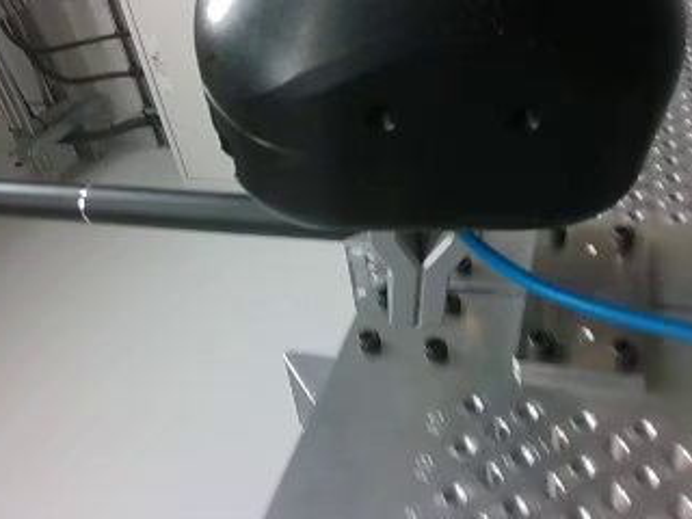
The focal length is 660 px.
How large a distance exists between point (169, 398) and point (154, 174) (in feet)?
3.02

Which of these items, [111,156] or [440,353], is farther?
[111,156]

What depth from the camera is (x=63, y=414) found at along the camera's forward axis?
1.29 metres

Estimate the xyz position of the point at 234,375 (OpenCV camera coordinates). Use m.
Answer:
(-0.218, 0.227, 1.290)

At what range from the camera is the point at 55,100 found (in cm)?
203.1

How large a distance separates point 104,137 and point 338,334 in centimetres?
119.4

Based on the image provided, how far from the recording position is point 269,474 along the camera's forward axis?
1.10 m

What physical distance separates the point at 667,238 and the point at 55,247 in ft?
5.66

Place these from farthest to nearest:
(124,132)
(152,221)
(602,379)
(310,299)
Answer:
(124,132), (310,299), (152,221), (602,379)

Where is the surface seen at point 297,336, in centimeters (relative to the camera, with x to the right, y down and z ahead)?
(-10.0, 15.8, 134.6)

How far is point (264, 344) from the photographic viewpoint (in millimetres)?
1340

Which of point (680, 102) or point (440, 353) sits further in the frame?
point (680, 102)

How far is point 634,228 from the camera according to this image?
1.038ft

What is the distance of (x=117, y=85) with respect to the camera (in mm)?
2046

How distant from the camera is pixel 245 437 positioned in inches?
46.09

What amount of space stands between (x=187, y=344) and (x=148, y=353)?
0.08 m

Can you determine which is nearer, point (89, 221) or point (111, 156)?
point (89, 221)

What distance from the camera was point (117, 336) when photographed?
1.44 m

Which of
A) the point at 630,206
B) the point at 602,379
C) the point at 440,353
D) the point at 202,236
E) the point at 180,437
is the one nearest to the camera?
the point at 602,379

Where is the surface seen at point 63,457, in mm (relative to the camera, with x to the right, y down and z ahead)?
(-514, 361, 1210)

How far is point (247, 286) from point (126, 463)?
1.571 feet

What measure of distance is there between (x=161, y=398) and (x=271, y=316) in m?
0.28

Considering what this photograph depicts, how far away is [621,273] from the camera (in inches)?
11.55
